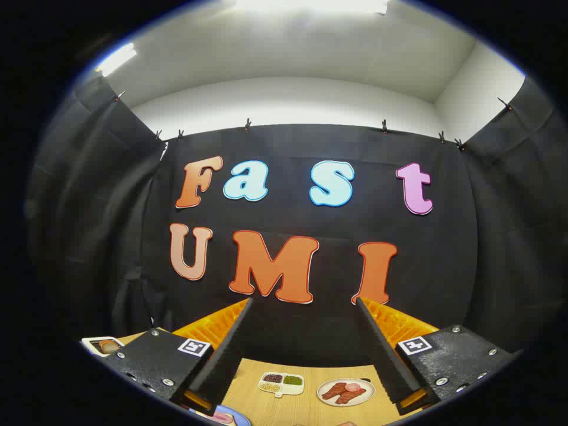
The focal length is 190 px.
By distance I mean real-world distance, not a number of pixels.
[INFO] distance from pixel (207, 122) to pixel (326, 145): 127.8 centimeters
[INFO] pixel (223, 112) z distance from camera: 153.5 centimeters
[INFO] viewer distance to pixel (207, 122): 151.6 centimeters
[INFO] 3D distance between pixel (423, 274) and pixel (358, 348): 45.8 centimeters
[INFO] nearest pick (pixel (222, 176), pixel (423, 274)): Pixel (423, 274)
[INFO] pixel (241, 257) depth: 78.4 centimeters
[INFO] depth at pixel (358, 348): 57.4 centimeters
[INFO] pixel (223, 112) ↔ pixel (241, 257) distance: 154.8 centimeters
